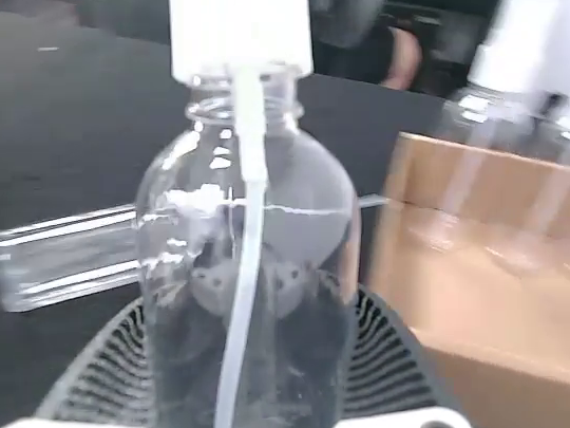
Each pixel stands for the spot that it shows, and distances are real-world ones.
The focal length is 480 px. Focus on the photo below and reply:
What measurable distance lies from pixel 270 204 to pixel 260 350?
3.8 centimetres

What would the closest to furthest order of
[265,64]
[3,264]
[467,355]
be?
[265,64] < [467,355] < [3,264]

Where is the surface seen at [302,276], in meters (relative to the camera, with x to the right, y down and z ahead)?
(0.004, 0.016, 0.122)

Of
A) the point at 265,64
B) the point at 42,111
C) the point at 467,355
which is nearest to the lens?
the point at 265,64

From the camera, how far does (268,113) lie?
0.117m

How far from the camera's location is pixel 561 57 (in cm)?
146.2

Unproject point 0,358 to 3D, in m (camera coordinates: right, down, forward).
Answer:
(-0.129, 0.066, 0.218)

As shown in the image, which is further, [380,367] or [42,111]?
[42,111]

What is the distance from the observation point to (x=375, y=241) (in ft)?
0.908

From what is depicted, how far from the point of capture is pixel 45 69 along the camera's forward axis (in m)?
0.387

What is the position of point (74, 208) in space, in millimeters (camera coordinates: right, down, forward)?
(-124, -3, 281)

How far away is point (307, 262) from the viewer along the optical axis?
122 millimetres

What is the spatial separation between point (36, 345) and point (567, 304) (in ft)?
0.874

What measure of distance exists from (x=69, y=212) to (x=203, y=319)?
0.193 m

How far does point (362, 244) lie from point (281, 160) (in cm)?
16.6

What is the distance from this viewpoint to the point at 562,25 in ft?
4.700

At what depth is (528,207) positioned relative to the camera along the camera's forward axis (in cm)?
28.0

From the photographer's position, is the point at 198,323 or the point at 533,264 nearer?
the point at 198,323

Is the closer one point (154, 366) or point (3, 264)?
point (154, 366)

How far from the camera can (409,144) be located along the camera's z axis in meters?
0.278

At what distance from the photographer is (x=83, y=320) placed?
0.762 feet

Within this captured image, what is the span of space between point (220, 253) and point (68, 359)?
0.143 meters
